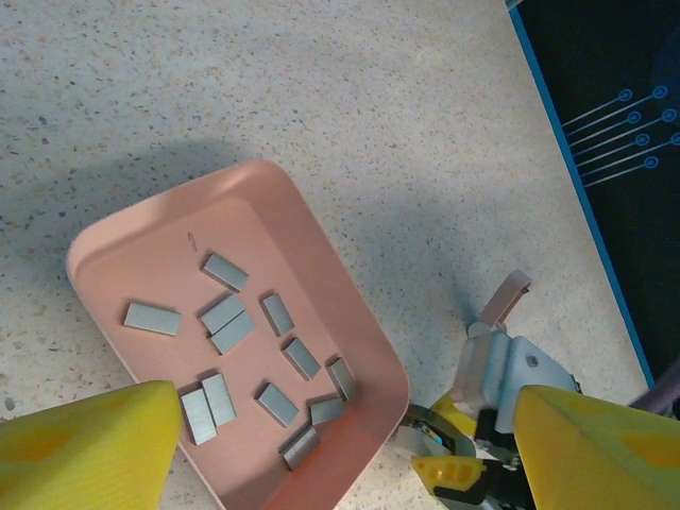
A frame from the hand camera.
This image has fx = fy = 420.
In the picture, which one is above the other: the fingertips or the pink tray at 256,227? In the picture, the pink tray at 256,227 is above the fingertips.
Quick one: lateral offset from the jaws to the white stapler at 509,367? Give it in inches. From here, 3 in right.
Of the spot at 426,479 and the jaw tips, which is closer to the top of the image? The jaw tips are nearer the top of the image than the spot at 426,479.
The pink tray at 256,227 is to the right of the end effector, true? no
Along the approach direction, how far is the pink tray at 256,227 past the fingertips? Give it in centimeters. 19 cm more.
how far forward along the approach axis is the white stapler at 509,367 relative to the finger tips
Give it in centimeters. That'd be 8 cm.
